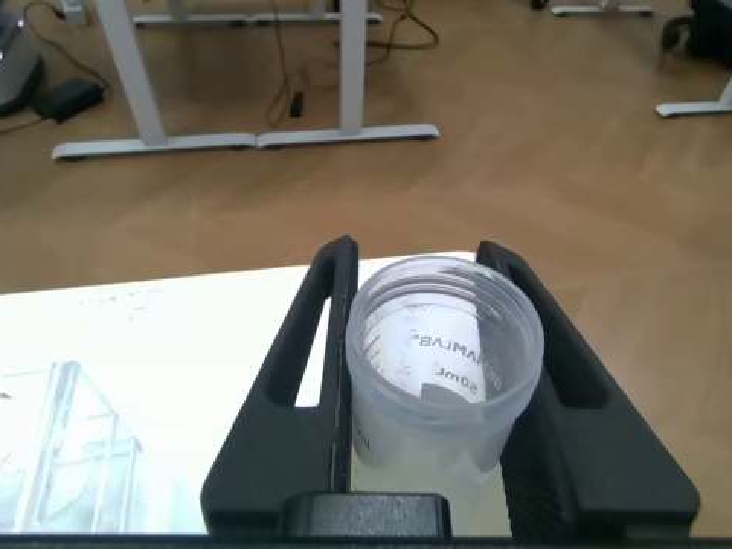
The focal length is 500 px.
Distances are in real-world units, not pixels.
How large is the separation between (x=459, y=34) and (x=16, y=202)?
1.825m

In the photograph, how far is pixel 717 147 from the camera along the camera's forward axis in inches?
66.26

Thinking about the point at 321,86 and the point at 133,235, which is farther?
the point at 321,86

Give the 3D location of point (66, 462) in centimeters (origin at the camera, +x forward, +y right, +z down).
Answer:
(14.9, -9.0, 5.7)

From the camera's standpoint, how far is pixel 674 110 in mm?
1795

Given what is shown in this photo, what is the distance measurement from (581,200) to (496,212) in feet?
0.930

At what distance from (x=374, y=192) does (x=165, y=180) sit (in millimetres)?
606

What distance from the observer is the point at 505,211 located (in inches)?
55.71

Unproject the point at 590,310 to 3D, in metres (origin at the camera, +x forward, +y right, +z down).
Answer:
(1.183, 0.547, 0.087)

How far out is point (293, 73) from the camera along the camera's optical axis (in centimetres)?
189.2

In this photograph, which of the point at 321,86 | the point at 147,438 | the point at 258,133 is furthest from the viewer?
the point at 321,86

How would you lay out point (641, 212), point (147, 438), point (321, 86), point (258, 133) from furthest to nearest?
point (321, 86) → point (258, 133) → point (641, 212) → point (147, 438)

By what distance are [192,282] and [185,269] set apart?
1009 mm

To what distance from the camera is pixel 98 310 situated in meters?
0.264

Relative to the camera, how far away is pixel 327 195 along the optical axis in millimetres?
1429

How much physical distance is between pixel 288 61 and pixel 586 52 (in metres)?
1.284

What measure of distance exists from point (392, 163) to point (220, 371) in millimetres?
1367

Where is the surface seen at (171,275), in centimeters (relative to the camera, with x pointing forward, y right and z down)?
(120.8, -46.9, 0.2)

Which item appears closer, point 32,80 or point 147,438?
point 147,438

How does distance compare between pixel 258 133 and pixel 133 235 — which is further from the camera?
pixel 258 133

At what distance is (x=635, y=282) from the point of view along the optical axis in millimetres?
1250

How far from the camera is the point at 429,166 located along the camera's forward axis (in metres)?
1.539

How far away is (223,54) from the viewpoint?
1.977m
